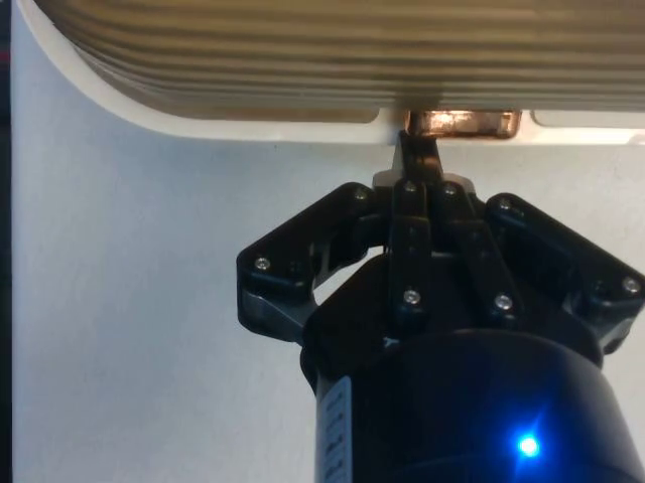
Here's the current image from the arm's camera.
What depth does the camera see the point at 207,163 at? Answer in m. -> 0.407 m, roughly.
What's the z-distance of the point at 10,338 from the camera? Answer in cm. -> That's 46.4 cm.
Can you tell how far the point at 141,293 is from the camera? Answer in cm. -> About 44.1 cm from the camera.
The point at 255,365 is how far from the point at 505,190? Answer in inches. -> Just about 8.7 in.
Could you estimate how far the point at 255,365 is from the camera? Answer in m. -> About 0.461 m from the camera.
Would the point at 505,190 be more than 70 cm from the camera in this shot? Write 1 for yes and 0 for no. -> 0
